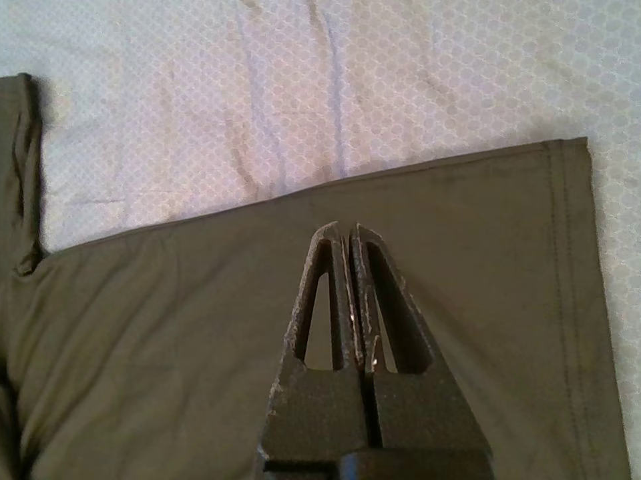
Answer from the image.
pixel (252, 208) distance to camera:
30.9 cm
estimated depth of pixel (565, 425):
23.2 cm
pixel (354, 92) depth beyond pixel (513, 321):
3.8 cm
